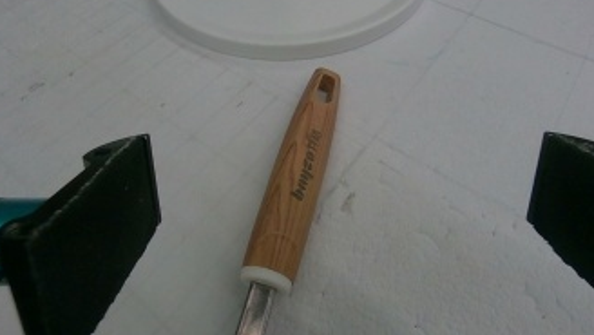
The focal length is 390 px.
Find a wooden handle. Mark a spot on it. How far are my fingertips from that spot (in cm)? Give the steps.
Where the fingertips would meet: at (330, 162), depth ~ 11.2 cm
Wooden handle: at (294, 187), depth ~ 16.5 cm
Forward = object depth - fingertip depth = 16.5 - 11.2 = 5.3 cm
Right of the fingertips ~ -1.1 cm
Down from the fingertips ~ 1.5 cm
Straight-line distance = sqrt(forward**2 + right**2 + down**2) = sqrt(5.3**2 + (-1.1)**2 + 1.5**2) = 5.6 cm
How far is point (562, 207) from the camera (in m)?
0.08
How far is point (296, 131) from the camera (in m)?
0.19
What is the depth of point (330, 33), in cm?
24.0
